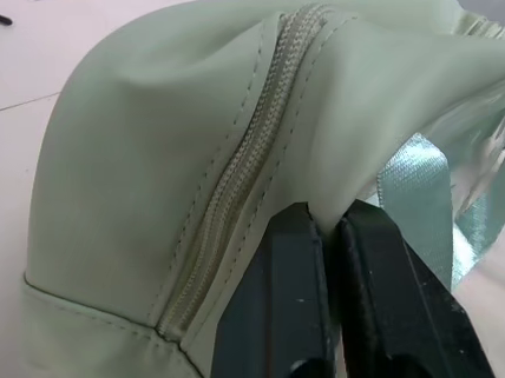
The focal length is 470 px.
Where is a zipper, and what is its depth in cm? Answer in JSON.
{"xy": [302, 25], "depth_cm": 10.5}
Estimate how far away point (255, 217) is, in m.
0.11
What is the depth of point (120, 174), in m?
0.12
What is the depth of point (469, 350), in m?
0.06
